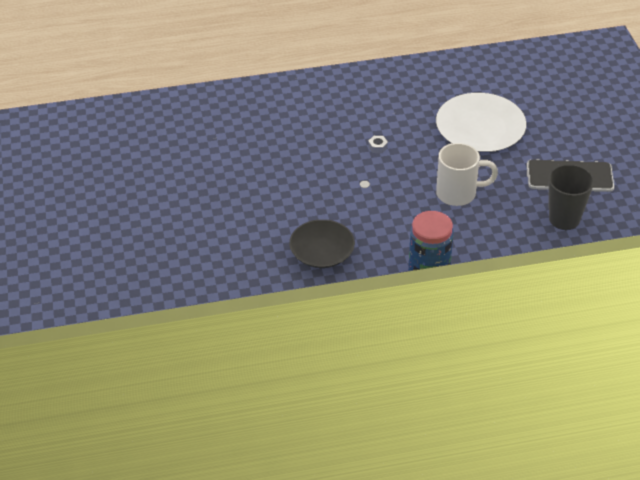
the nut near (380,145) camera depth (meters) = 2.50
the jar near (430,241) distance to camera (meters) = 2.17
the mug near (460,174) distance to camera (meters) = 2.35
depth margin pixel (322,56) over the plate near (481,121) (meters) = 1.62
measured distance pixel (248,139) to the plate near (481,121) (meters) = 0.46
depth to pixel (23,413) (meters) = 1.57
